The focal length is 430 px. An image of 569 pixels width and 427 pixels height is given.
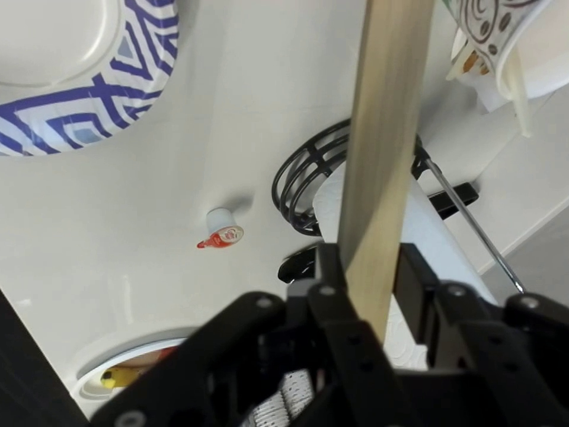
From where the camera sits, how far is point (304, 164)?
0.406m

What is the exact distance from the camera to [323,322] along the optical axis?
0.107m

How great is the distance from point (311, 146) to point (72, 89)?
209 mm

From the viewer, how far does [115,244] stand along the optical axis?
44.4 centimetres

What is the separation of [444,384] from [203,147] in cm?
31.3

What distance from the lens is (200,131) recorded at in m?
0.350

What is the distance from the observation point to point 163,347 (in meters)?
0.717

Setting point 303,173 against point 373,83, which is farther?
point 303,173

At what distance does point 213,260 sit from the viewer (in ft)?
1.844

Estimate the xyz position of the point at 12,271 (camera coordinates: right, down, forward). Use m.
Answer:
(-0.257, 0.055, 0.416)

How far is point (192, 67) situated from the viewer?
29.4 centimetres

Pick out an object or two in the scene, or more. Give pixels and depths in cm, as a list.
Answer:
- creamer pod [221, 221]: 43.7 cm
- long flat handle [384, 147]: 14.5 cm

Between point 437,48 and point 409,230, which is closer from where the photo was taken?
point 409,230

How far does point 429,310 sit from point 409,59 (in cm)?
7.6

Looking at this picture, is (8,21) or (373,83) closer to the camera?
(373,83)

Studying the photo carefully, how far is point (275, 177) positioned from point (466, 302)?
0.334 m

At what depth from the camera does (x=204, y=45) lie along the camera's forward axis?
282 millimetres

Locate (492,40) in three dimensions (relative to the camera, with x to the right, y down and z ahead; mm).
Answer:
(98, -82, 204)
